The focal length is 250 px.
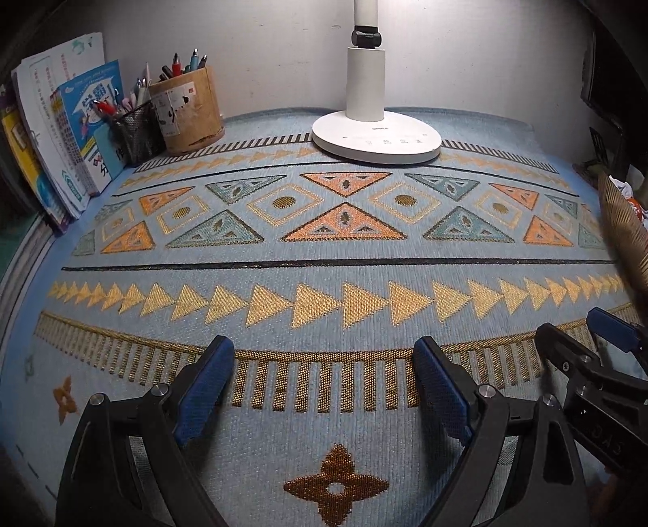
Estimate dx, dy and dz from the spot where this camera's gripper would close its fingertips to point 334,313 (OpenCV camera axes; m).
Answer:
(0.008, -0.011, 0.005)

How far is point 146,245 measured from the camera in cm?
18.1

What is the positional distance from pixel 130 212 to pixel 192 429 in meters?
0.26

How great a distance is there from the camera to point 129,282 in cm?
15.6

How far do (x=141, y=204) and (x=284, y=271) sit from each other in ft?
0.70

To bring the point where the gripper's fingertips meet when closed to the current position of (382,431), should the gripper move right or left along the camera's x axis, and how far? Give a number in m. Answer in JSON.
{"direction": "right", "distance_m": 0.029}

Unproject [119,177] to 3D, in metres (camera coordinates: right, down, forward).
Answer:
(-0.344, -0.158, 0.298)

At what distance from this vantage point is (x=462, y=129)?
0.31 metres

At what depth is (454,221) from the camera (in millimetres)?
177

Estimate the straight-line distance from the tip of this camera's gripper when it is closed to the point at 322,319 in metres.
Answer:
0.008

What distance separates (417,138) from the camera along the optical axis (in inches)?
9.50

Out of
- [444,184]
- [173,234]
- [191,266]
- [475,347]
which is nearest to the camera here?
[475,347]

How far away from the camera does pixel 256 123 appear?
33.3 cm

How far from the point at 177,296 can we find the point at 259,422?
9.9 centimetres

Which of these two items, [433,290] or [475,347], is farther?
[433,290]

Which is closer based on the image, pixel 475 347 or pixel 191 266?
pixel 475 347

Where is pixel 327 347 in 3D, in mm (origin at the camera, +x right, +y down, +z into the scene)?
(3, 39, 123)

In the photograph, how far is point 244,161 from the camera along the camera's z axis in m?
0.25

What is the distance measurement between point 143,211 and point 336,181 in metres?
0.21

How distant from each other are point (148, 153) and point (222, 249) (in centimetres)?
31.2

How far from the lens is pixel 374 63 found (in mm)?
212

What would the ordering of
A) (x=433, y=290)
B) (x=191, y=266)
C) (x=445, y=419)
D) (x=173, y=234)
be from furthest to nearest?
(x=173, y=234) > (x=191, y=266) > (x=433, y=290) > (x=445, y=419)

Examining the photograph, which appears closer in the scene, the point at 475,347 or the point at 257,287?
the point at 475,347

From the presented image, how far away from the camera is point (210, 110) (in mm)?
274

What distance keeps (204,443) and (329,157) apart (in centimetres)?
26.6

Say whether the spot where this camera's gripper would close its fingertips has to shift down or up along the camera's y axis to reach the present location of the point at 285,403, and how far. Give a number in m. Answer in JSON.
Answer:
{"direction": "down", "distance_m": 0.029}

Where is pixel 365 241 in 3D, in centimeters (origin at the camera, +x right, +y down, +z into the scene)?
(3.0, -2.0, 16.7)
